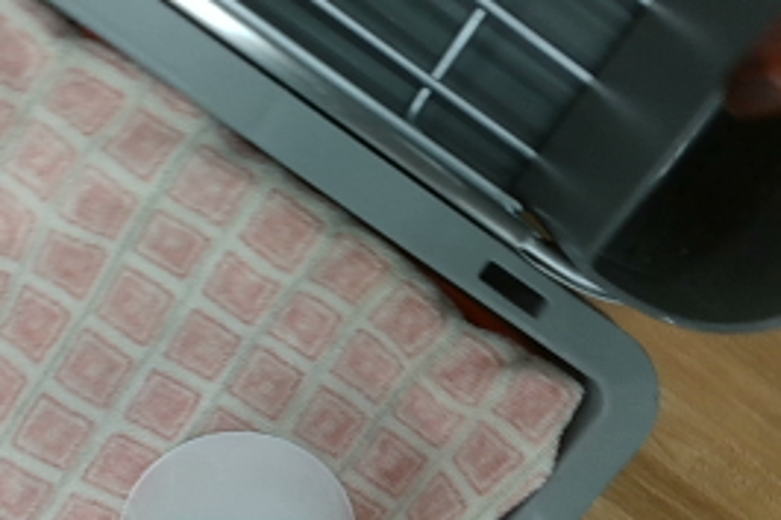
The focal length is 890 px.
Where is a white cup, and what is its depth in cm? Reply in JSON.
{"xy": [239, 509], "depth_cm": 23.2}
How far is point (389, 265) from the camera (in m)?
0.249
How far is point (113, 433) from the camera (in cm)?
26.5
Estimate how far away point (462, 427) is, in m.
0.259
